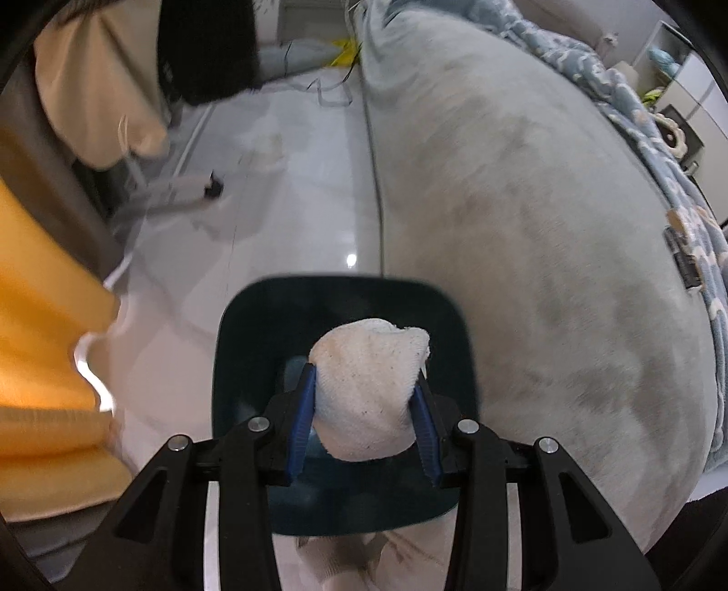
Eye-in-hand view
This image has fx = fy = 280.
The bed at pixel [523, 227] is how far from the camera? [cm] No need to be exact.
around 19 centimetres

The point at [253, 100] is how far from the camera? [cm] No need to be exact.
around 75 centimetres

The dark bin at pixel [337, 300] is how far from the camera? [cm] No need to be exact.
around 28 centimetres

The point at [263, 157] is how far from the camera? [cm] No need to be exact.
around 65 centimetres

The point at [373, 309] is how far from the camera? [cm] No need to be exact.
around 29 centimetres

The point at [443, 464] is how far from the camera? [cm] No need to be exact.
around 6 centimetres

